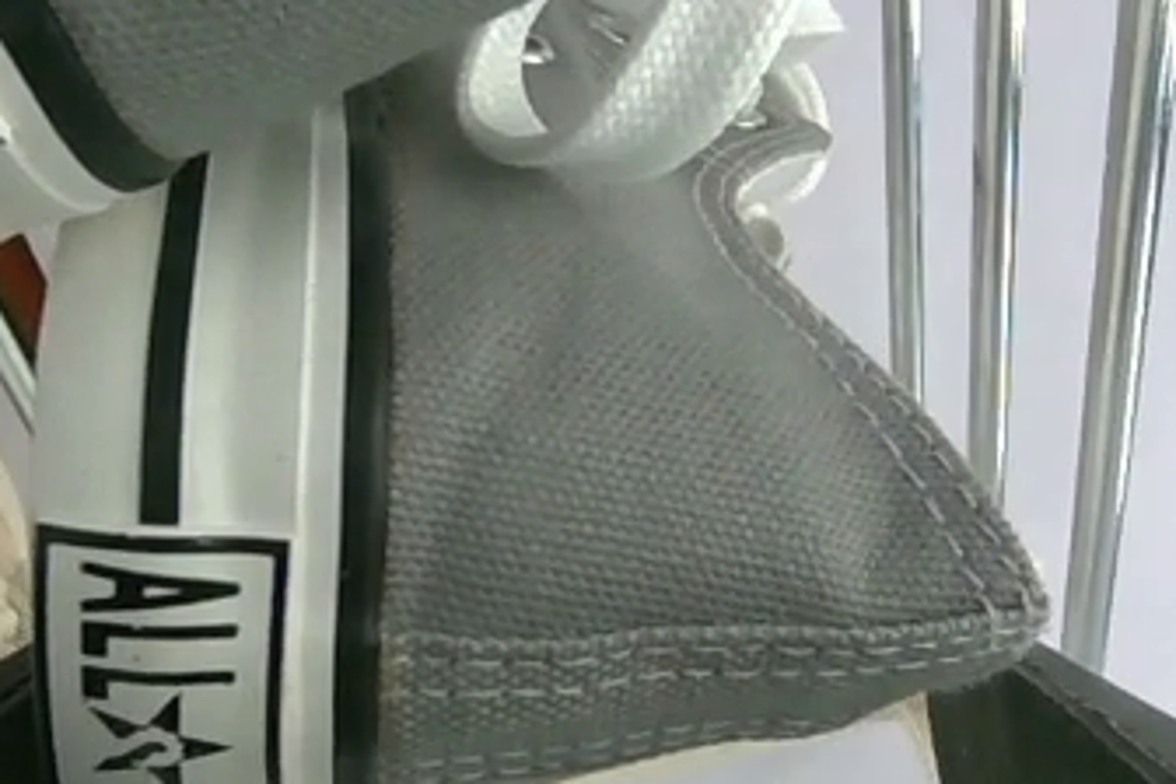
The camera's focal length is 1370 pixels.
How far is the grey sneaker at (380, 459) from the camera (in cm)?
11.3
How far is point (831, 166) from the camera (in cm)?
41.6
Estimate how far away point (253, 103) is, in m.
0.089
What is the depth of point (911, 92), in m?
0.334
